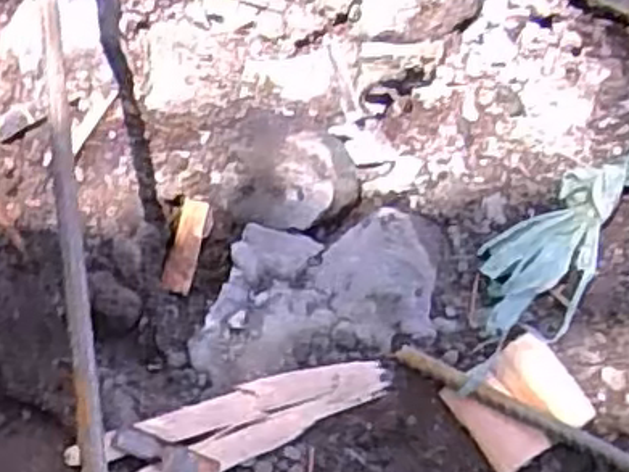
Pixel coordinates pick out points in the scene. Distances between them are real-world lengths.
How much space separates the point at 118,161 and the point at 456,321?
214 millimetres

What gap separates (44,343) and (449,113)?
281mm

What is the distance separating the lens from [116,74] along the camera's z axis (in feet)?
1.882

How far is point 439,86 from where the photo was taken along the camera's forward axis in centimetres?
60.9

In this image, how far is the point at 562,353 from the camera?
0.553 m

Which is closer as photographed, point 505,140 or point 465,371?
point 465,371

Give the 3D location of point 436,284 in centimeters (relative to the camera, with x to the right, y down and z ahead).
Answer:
(6.9, 2.7, 55.4)

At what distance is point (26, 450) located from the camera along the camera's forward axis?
19.42 inches

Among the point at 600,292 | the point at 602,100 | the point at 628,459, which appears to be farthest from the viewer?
the point at 602,100

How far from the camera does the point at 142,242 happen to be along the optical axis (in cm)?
54.3

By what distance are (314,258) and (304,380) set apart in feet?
0.228

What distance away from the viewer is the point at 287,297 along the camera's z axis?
0.537 metres

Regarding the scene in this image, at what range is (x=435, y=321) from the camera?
0.548 meters

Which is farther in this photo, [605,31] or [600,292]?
[605,31]

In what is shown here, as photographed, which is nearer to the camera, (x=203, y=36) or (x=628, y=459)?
(x=628, y=459)

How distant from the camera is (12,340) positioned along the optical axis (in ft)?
1.674

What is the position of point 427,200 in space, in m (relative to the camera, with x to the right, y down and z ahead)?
(0.066, -0.021, 0.575)

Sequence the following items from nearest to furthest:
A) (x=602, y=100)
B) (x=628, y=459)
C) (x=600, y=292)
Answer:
(x=628, y=459), (x=600, y=292), (x=602, y=100)

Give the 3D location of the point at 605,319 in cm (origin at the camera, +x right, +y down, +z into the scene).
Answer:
(16.4, 4.7, 56.3)

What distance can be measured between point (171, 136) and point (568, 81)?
0.847ft

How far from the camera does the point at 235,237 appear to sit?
0.541 meters

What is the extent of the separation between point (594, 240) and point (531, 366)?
0.092 metres

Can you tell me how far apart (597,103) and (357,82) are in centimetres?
15.6
